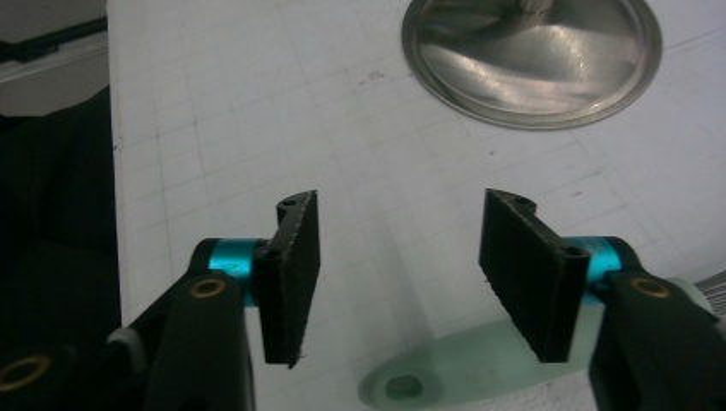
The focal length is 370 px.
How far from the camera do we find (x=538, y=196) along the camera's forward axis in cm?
17.9

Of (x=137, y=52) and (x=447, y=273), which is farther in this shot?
(x=137, y=52)

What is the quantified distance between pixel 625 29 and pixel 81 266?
0.43 metres

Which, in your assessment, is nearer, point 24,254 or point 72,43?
point 24,254

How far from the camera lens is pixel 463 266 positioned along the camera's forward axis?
169mm

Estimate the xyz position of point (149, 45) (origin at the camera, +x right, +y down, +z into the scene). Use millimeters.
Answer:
(-148, -111, 257)

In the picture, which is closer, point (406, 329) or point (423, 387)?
point (423, 387)

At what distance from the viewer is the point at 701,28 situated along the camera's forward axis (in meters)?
0.21

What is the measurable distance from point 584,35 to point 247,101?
0.20 metres

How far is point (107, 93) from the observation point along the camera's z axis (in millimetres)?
393

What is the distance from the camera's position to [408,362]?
0.445ft

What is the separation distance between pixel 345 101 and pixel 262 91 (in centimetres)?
5.3

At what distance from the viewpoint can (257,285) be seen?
0.236 ft

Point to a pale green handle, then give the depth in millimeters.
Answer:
[454, 377], 131 millimeters

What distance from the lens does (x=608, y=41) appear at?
208mm

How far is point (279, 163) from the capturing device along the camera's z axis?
0.20 metres

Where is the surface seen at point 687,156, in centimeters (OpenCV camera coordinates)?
(15.8, -2.3, 18.0)

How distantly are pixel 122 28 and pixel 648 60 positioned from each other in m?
0.34
